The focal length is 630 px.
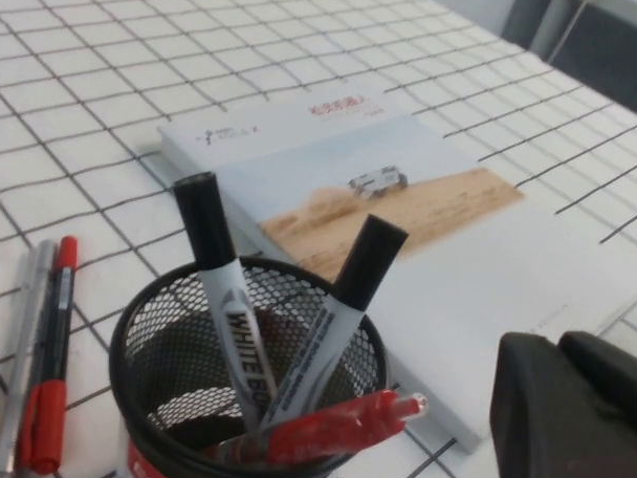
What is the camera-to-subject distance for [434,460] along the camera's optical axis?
0.30 m

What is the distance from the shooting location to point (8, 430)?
0.26 meters

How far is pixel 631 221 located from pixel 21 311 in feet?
1.47

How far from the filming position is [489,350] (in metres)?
0.35

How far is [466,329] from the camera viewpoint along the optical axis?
36.1 centimetres

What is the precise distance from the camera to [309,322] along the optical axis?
24.6 cm

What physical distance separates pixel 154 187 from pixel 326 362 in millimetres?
241

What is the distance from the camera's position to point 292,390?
21.8 centimetres

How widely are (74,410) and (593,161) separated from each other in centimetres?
49.1

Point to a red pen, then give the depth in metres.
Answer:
(323, 430), 0.173 metres

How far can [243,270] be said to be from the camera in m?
0.24

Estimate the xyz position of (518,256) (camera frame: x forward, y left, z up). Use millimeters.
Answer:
(426, -132, -12)

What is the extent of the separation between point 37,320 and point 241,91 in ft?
0.97

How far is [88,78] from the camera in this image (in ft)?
1.66

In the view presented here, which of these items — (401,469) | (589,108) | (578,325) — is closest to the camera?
(401,469)

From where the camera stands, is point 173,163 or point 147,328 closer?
point 147,328

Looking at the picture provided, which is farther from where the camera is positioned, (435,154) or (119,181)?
(435,154)

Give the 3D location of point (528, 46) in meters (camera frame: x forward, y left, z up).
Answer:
(1.382, -0.448, 0.411)
